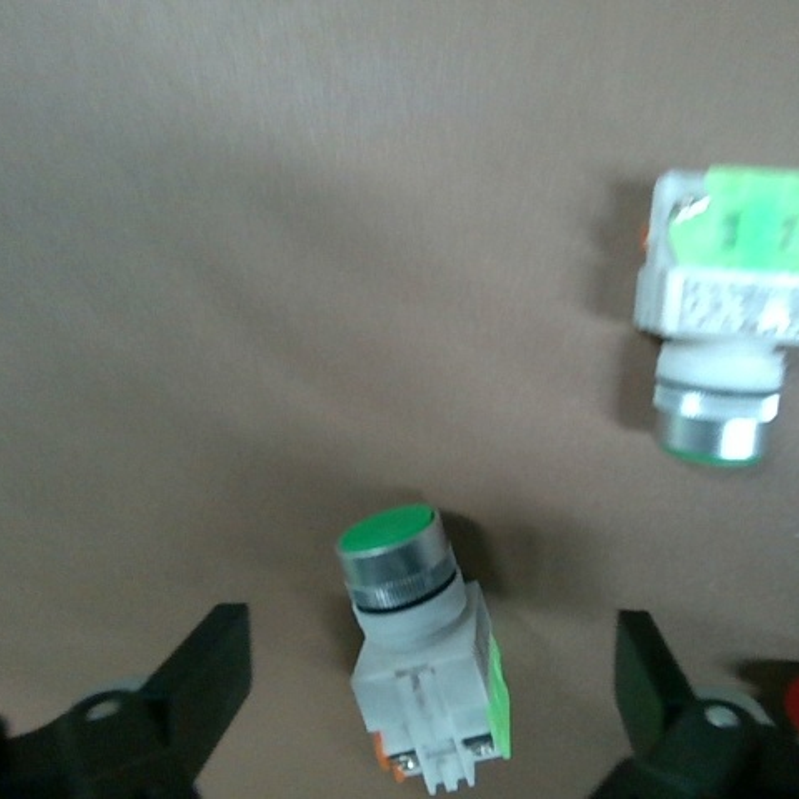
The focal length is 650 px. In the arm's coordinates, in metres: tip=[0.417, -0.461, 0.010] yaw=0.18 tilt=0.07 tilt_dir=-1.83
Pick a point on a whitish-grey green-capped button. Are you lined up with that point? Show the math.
Whitish-grey green-capped button: pixel (420, 660)
Going straight down, the gripper lands at: (434, 650)
Gap right in the picture ≈ -0.002 m
Gap up in the picture ≈ 0.006 m
Picture right, in the arm's axes = (cos(yaw), sin(yaw)) = (cos(0.18), sin(0.18)) = (0.984, 0.179)
Picture up, in the arm's axes = (-sin(yaw), cos(yaw)) = (-0.179, 0.984)
Move = gap right · picture right + gap up · picture up = -0.002 · (0.984, 0.179) + 0.006 · (-0.179, 0.984) = (-0.003, 0.006) m
Goal = tip + move = (0.417, -0.461) + (-0.003, 0.006) = (0.414, -0.455) m
Distance to move = √((-0.003)² + 0.006²) = 0.007 m
Lined up (within 0.02 m)? 0.007 < 0.02, so yes
